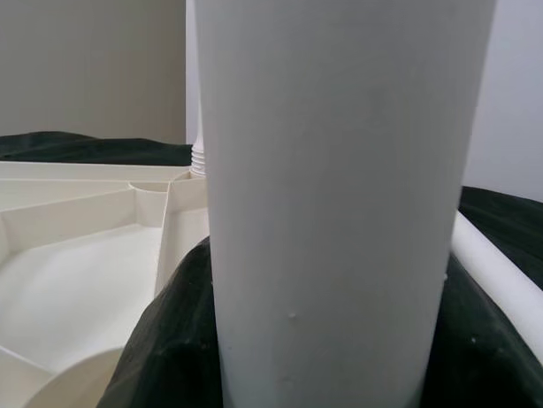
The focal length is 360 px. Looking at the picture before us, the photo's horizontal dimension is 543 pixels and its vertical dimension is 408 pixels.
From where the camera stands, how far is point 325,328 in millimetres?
53

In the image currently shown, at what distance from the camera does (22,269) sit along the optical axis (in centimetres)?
30.6

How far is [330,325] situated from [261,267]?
0.013 meters

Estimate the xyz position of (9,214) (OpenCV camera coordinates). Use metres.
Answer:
(-0.229, 0.009, 0.312)

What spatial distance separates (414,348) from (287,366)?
0.020 meters

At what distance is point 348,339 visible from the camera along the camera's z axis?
54 mm

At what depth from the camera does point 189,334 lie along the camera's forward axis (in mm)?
57

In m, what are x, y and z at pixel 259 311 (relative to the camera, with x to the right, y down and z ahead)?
(-0.002, 0.016, 0.054)

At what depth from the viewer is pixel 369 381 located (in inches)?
2.19

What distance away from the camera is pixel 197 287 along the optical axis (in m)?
0.066

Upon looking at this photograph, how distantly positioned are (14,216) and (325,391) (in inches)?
13.75

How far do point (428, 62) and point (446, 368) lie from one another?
1.87 inches

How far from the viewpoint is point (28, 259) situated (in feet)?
1.049

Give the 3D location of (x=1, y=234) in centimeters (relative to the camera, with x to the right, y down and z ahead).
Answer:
(-23.5, 2.7, 31.1)

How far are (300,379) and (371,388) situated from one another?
1.1 centimetres

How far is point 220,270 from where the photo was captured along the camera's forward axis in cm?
5.8

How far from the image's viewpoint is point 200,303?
6.2 centimetres

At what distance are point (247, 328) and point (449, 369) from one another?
1.32 inches
